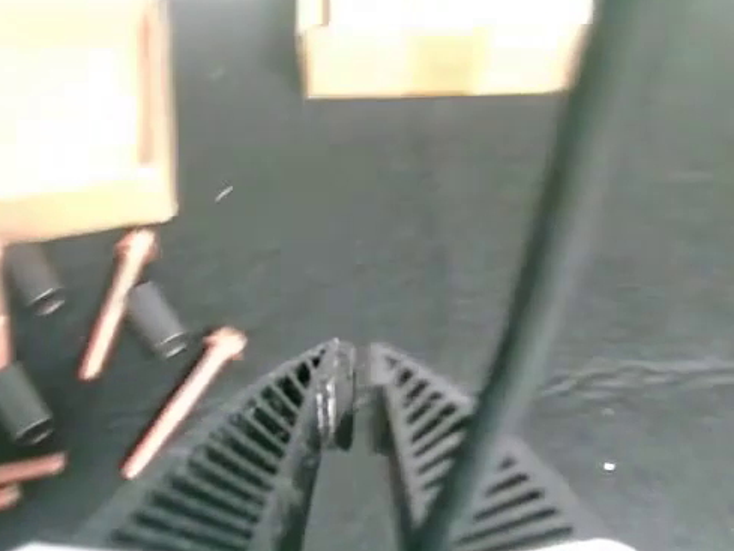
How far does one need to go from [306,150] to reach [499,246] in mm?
124

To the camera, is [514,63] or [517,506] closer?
[517,506]

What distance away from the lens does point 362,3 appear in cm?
40.3

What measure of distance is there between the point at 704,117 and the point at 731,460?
0.21 meters

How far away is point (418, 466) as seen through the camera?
9.7cm

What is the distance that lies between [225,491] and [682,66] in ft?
1.42

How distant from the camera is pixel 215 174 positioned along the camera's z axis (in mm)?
384

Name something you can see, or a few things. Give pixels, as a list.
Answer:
- dark cable (556,249)

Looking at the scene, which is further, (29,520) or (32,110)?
(32,110)

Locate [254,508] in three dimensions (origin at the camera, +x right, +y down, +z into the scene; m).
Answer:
(-0.015, 0.030, 0.090)

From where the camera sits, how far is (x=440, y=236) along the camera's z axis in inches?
14.36

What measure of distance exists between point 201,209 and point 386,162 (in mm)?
107

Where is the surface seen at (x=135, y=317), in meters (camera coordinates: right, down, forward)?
(-0.111, 0.020, 0.330)

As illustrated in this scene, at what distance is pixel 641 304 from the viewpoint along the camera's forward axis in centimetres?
34.4

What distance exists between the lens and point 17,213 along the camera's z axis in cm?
32.5

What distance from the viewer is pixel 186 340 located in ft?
1.08

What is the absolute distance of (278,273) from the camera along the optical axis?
1.160 feet
